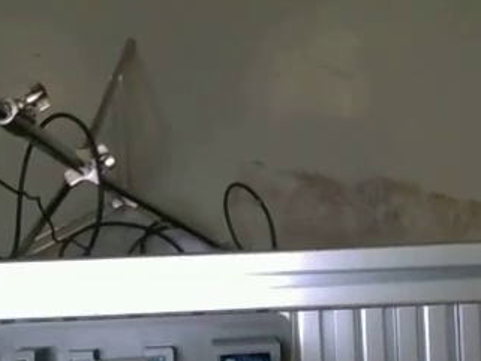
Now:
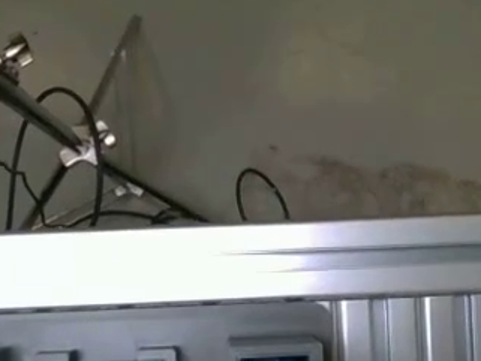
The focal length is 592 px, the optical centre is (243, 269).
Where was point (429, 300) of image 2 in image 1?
[364, 311]
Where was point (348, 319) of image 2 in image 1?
[303, 326]
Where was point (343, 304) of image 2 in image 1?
[300, 314]
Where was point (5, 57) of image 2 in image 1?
[26, 102]
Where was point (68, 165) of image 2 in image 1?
[72, 184]
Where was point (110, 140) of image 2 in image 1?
[110, 161]
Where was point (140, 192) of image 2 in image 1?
[134, 205]
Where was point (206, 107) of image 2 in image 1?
[196, 124]
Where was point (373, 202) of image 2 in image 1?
[351, 214]
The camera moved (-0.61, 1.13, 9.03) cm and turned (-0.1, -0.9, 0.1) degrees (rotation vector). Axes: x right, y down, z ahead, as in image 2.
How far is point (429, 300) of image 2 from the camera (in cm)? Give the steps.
Same point in image 1: (364, 311)
Lens distortion: small
Without the rotation = (364, 311) rotated by (0.1, 0.9, -0.1) degrees = (374, 310)
Shift in x = 374 - 429 = -55 px
Pixels from centre = 374 - 243 = 131 px
Depth = (focal length × move right - pixels from centre × move ahead) / shift = (592 × (-0.61) - 131 × 9.03) / (-55) = (-361.12 - 1182.93) / (-55) = -1544.05 / (-55) = 28.1 cm
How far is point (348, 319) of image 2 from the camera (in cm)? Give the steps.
Same point in image 1: (303, 326)
Lens distortion: small
Without the rotation = (303, 326) rotated by (0.1, 0.9, -0.1) degrees = (312, 325)
Shift in x = 312 - 348 = -36 px
Pixels from centre = 312 - 243 = 69 px
Depth = (focal length × move right - pixels from centre × move ahead) / shift = (592 × (-0.61) - 69 × 9.03) / (-36) = (-361.12 - 623.07) / (-36) = -984.19 / (-36) = 27.3 cm
